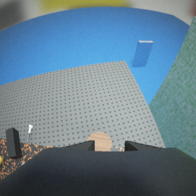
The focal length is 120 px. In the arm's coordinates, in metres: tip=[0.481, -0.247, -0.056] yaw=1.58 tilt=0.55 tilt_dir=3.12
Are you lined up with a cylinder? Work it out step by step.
Cylinder: pixel (101, 141)
Going straight down, the gripper lands at: (108, 148)
Offset right in the picture: about -0.012 m
Offset up in the picture: about 0.012 m
Picture right, in the arm's axes = (cos(yaw), sin(yaw)) = (cos(1.58), sin(1.58)) = (-0.009, 1.000)
Picture up, in the arm's axes = (-sin(yaw), cos(yaw)) = (-1.000, -0.009)
Move = offset right * picture right + offset up * picture up = -0.012 * (-0.009, 1.000) + 0.012 * (-1.000, -0.009) = (-0.012, -0.012) m
New position = tip + move = (0.481, -0.247) + (-0.012, -0.012) = (0.469, -0.259) m
Distance to move = sqrt((-0.012)^2 + (-0.012)^2) = 0.017 m
Lined up (within 0.02 m)? 0.017 < 0.02, so yes
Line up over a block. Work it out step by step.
Block: pixel (13, 144)
Going straight down, the gripper lands at: (108, 148)
Offset right in the picture: about -0.208 m
Offset up in the picture: about -0.013 m, ignoring height (the point only appears above the landing spot because of the viewpoint)
Picture right, in the arm's axes = (cos(yaw), sin(yaw)) = (cos(1.58), sin(1.58)) = (-0.009, 1.000)
Picture up, in the arm's axes = (-sin(yaw), cos(yaw)) = (-1.000, -0.009)
Move = offset right * picture right + offset up * picture up = -0.208 * (-0.009, 1.000) + (-0.013) * (-1.000, -0.009) = (0.015, -0.208) m
New position = tip + move = (0.481, -0.247) + (0.015, -0.208) = (0.496, -0.455) m
Distance to move = sqrt(0.015^2 + (-0.208)^2) = 0.209 m
Lined up already (within 0.02 m)? 0.209 >= 0.02, so no
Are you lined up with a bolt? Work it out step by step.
Bolt: pixel (29, 131)
Going straight down, the gripper lands at: (108, 148)
Offset right in the picture: about -0.183 m
Offset up in the picture: about 0.029 m
Picture right, in the arm's axes = (cos(yaw), sin(yaw)) = (cos(1.58), sin(1.58)) = (-0.009, 1.000)
Picture up, in the arm's axes = (-sin(yaw), cos(yaw)) = (-1.000, -0.009)
Move = offset right * picture right + offset up * picture up = -0.183 * (-0.009, 1.000) + 0.029 * (-1.000, -0.009) = (-0.027, -0.183) m
New position = tip + move = (0.481, -0.247) + (-0.027, -0.183) = (0.454, -0.430) m
Distance to move = sqrt((-0.027)^2 + (-0.183)^2) = 0.185 m
Lined up (within 0.02 m)? 0.185 >= 0.02, so no
